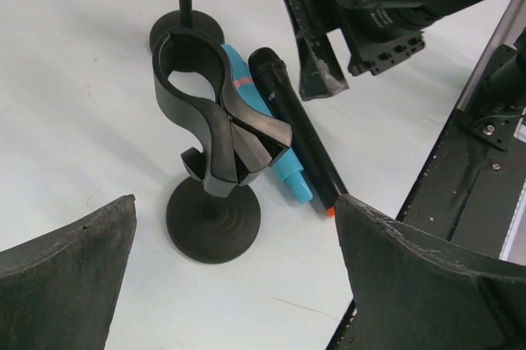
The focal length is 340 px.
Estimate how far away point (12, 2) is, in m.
0.514
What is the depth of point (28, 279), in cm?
7.2
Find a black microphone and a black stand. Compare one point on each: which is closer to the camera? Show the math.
Black microphone: pixel (266, 65), depth ≈ 44.3 cm
Black stand: pixel (213, 223), depth ≈ 38.8 cm
Depths: 38.8 < 44.3
Answer: black stand
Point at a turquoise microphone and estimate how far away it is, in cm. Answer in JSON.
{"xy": [288, 167], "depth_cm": 40.9}
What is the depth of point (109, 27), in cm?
50.9
